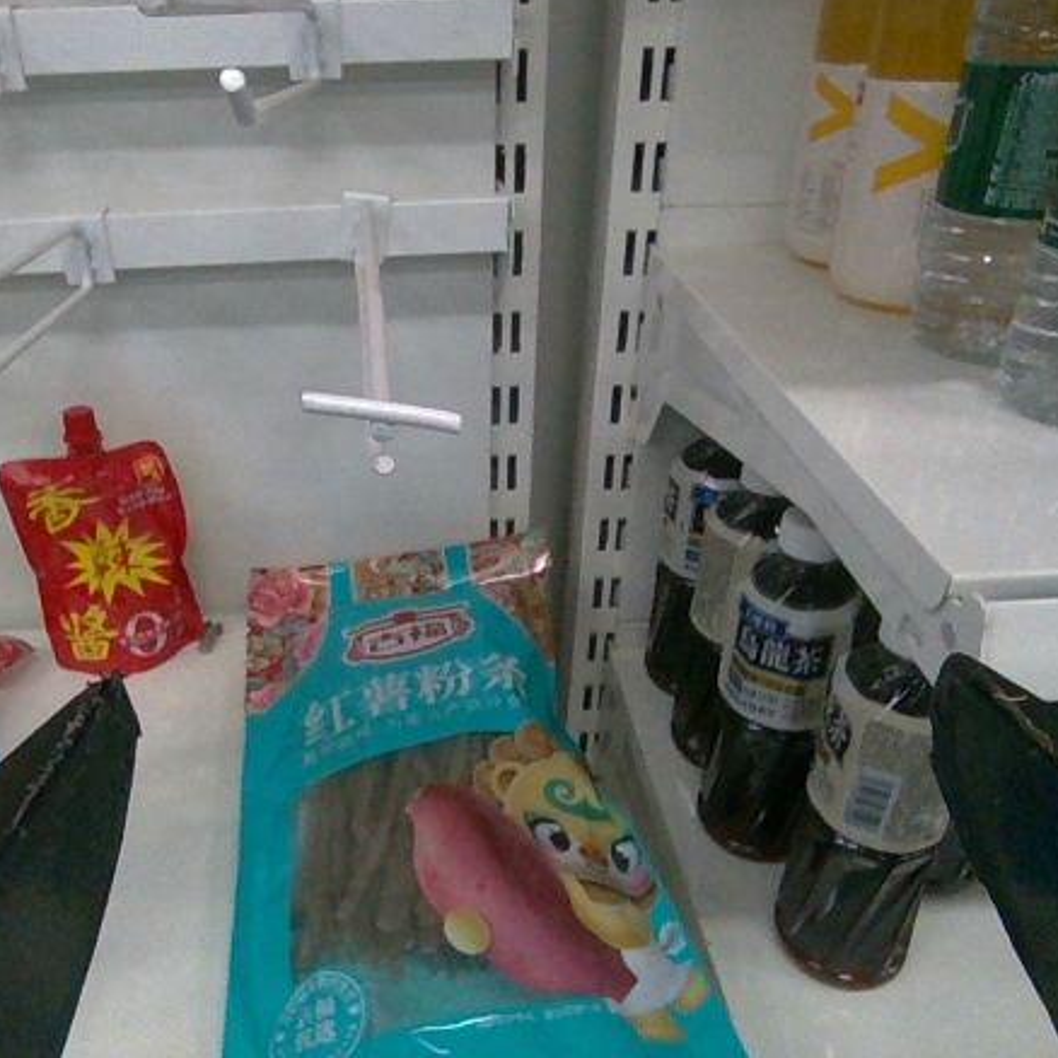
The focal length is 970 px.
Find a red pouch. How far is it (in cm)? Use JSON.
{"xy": [97, 515], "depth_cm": 56.7}
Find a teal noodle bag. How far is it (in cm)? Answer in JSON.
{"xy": [448, 894], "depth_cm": 40.8}
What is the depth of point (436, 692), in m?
0.519
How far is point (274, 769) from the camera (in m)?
0.511
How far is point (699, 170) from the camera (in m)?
0.549
